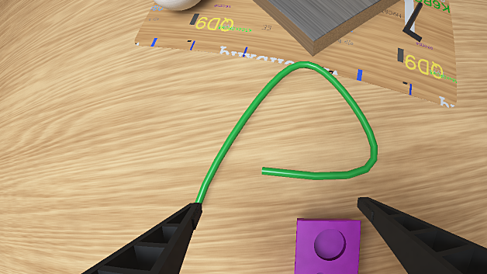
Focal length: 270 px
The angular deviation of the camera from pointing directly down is 19 deg.
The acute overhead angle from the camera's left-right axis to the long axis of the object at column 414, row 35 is 52 deg.
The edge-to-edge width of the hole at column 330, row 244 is 2.1 centimetres.
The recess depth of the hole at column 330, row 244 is 0.9 centimetres.
